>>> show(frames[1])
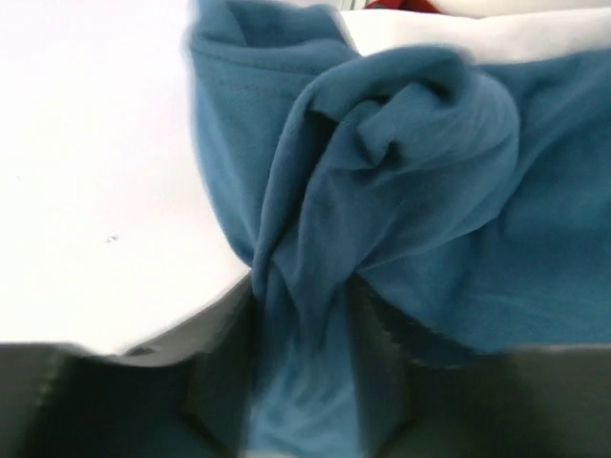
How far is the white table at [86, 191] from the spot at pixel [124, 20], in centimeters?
12.8 cm
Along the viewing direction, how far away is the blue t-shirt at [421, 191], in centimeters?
13.7 cm
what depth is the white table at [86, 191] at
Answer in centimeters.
29.4 cm
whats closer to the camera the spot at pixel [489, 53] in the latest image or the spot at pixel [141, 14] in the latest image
The spot at pixel [489, 53] in the latest image
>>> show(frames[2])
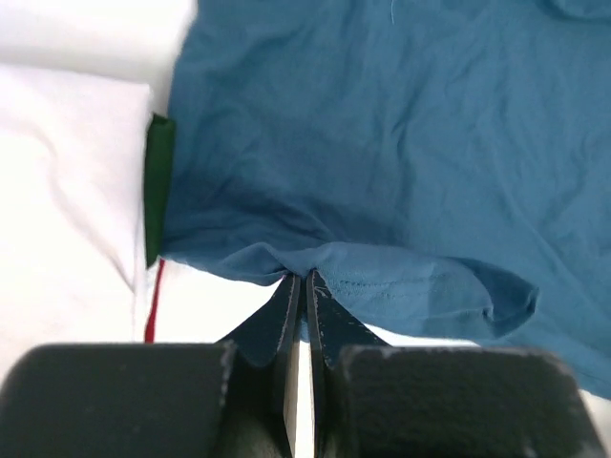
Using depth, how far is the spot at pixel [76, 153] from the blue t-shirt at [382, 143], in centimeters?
21.0 cm
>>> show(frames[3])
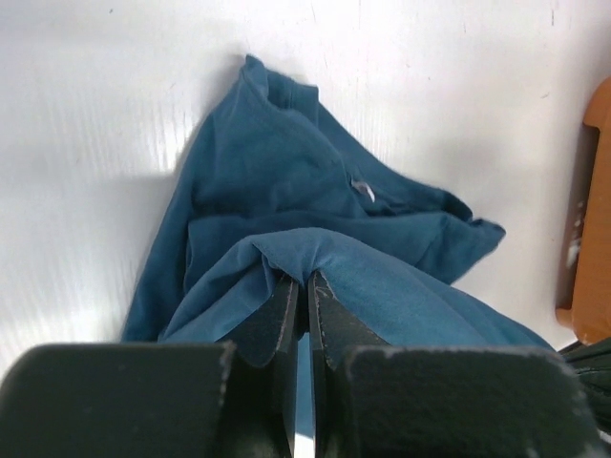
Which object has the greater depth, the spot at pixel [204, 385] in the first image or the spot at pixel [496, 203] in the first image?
The spot at pixel [496, 203] in the first image
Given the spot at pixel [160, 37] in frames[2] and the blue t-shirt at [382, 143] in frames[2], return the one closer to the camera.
The spot at pixel [160, 37] in frames[2]
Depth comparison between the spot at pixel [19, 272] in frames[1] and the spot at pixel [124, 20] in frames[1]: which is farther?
The spot at pixel [19, 272] in frames[1]
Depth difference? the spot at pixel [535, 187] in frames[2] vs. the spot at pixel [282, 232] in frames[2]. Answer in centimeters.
8.0 cm
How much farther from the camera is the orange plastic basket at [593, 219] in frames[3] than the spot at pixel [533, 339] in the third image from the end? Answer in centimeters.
25.1 cm
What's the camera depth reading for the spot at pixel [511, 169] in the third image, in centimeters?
37.2 cm
